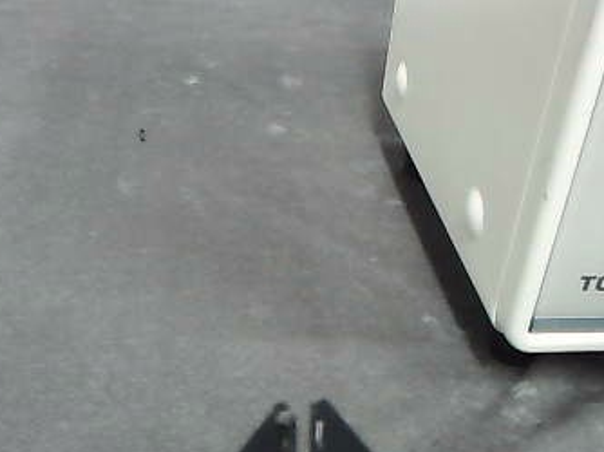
(1) Would you say the point at (400, 237) or the point at (507, 366) is farther from the camera?
Solution: the point at (400, 237)
(2) Measure the bare grey felt-like table mat at (38, 264) to the point at (8, 248), straight line.
Solution: 20 millimeters
(3) From this vantage point, how far off is the point at (179, 147)?
Solution: 453 millimeters
(4) What's the z-distance of the bare grey felt-like table mat at (38, 264) from the camera?
Solution: 351 millimeters
(5) Judging from the image, how far is the point at (434, 194) from the point at (451, 418)?
Solution: 109 millimeters
(6) The point at (8, 248) is it farther from camera than the point at (451, 418)?
Solution: yes
(7) How far off is the point at (434, 194) from whoever took this picture?
Solution: 362 millimeters
(8) Let me know the depth of the point at (89, 282).
Solution: 343 millimeters
